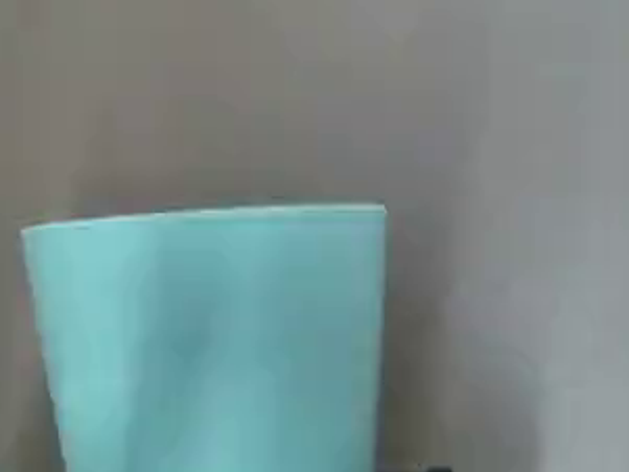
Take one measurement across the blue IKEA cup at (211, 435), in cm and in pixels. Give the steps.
Actual size: about 6.0 cm
Edge pixels: (64, 445), (374, 425)
Size in pixels = sqrt((374 - 64)^2 + (445 - 425)^2) = 311 px
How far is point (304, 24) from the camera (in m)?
0.213
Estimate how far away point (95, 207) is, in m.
0.215
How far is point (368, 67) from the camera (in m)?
0.209
